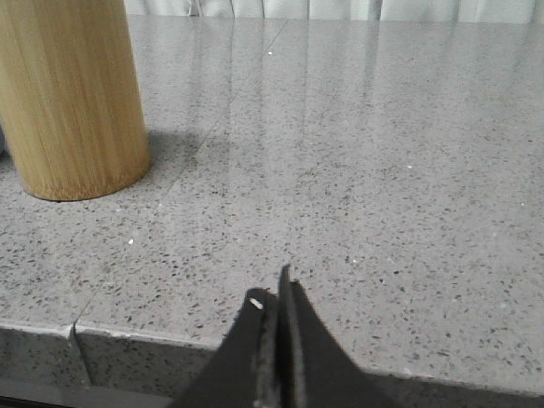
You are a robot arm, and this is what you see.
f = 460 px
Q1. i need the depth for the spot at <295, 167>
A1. 30.7 cm.

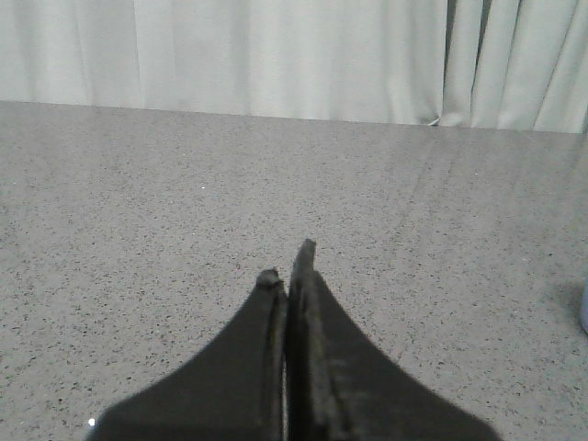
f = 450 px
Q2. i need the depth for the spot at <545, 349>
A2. 36.2 cm.

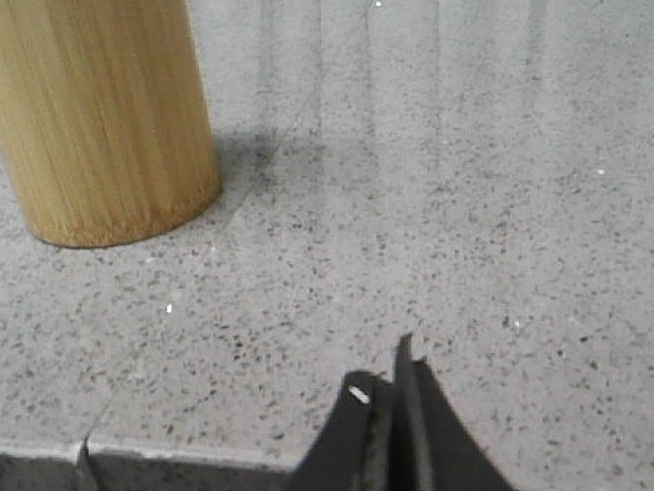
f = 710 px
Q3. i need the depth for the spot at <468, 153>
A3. 32.1 cm.

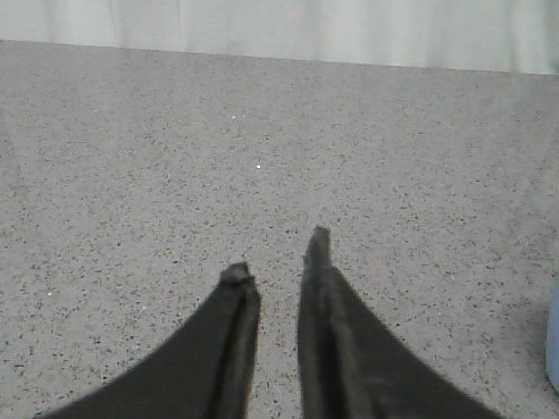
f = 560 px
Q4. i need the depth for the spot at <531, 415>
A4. 31.4 cm.

